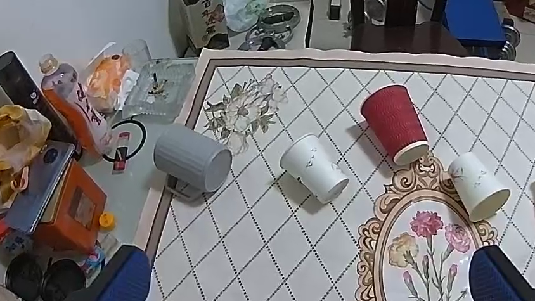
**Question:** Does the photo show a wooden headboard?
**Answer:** no

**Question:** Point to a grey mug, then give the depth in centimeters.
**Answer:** [192, 160], 56 cm

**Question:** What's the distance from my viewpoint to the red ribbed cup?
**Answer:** ~59 cm

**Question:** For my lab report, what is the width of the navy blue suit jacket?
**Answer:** not in the image

